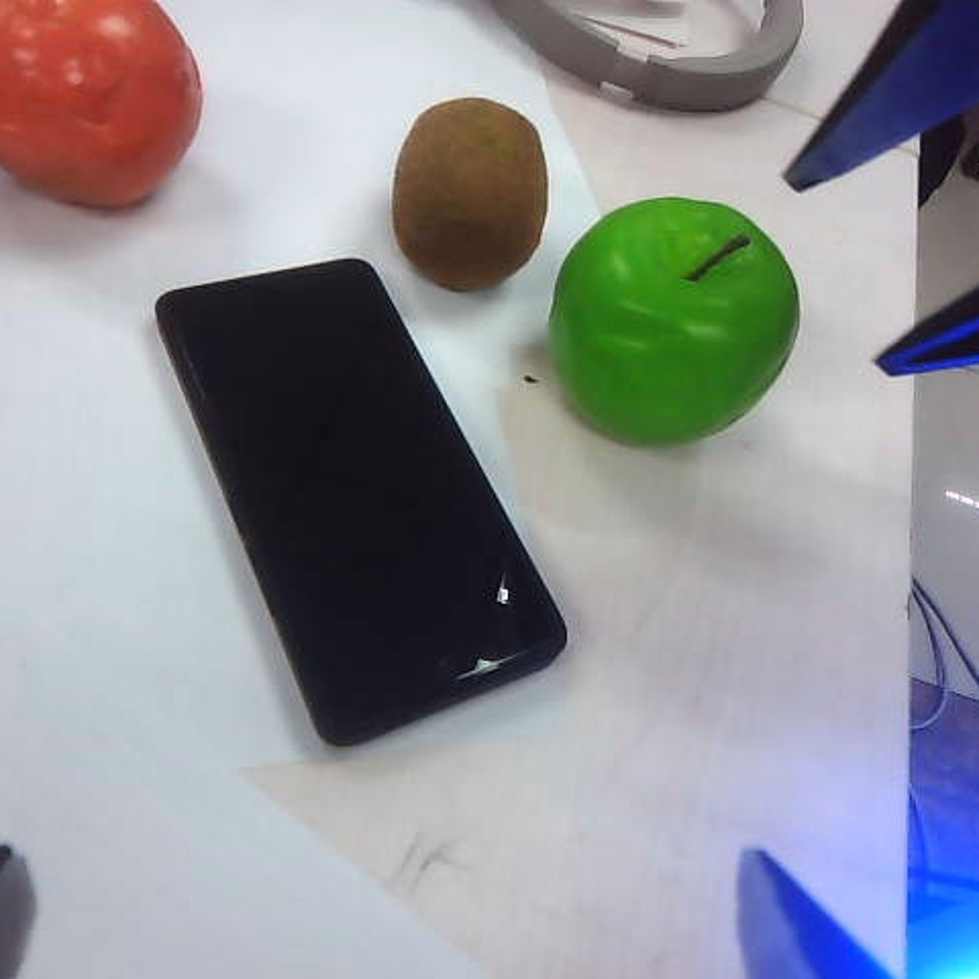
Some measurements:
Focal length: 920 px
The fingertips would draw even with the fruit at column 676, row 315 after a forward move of 209 mm.
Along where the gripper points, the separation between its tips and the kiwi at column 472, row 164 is 272 mm.
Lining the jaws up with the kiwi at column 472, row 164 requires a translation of 8 mm to the right and 23 mm up.
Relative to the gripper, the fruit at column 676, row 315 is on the right.
